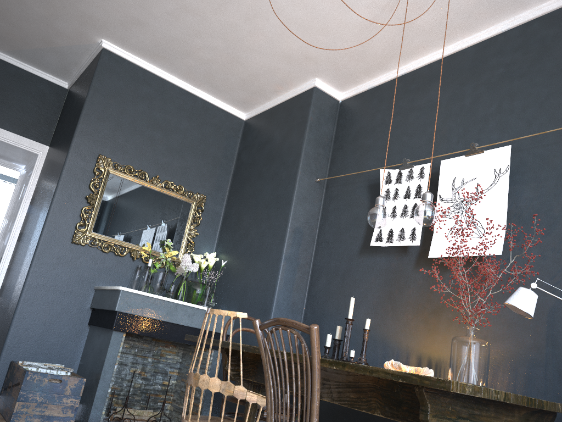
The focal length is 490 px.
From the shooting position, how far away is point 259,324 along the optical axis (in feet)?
5.47

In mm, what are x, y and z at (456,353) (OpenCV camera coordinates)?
(843, 643, 2332)

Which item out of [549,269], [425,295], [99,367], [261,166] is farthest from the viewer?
[261,166]

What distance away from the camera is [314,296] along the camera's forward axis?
149 inches

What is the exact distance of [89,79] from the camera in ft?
13.9

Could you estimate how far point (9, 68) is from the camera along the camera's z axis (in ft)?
15.7

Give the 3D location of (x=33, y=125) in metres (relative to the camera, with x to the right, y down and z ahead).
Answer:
(-2.47, -0.93, 4.85)

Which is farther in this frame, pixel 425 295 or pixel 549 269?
pixel 425 295

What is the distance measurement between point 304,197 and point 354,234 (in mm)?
560

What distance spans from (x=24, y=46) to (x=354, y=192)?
336 cm

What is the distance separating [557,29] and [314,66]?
176 centimetres

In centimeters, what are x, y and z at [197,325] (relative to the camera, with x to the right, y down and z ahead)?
(-65, 83, 379)

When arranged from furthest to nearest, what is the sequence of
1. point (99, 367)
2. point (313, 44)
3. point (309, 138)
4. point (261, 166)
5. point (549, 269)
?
point (261, 166) → point (309, 138) → point (313, 44) → point (99, 367) → point (549, 269)

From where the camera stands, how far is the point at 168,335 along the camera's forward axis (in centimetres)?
366

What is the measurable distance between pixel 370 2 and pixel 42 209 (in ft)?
9.88

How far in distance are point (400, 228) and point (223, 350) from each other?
141cm

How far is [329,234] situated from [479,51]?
1.68m

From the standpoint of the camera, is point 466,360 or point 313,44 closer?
point 466,360

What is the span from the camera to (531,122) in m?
2.78

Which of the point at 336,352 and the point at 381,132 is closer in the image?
the point at 336,352

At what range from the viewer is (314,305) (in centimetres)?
374

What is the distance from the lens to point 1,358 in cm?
350

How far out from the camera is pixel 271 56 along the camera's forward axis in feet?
13.0
